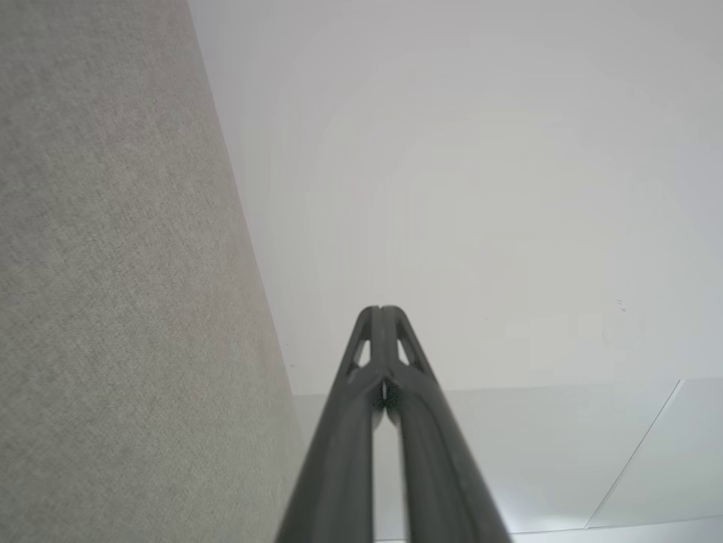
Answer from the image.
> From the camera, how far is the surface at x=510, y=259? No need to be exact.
~22 inches.
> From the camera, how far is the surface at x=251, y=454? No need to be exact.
~14 inches.
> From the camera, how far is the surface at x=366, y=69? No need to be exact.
~18 inches.
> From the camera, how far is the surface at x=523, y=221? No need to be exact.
~21 inches.
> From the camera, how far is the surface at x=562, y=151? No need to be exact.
~18 inches.
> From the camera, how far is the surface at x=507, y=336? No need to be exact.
~26 inches.
